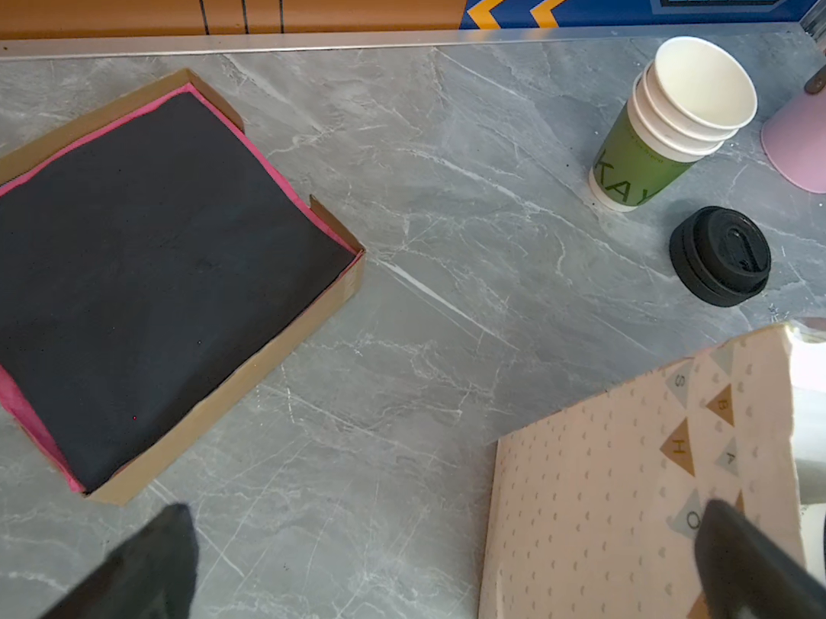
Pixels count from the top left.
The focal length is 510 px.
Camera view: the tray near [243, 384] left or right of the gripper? left
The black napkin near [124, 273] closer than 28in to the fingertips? yes
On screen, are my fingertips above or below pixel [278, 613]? above
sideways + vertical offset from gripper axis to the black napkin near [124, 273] 0.213m to the left and 0.082m down
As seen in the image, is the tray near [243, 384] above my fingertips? yes
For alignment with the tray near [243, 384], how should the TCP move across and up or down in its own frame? 0.134m to the left and 0.140m down
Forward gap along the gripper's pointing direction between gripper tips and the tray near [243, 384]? 0.195m
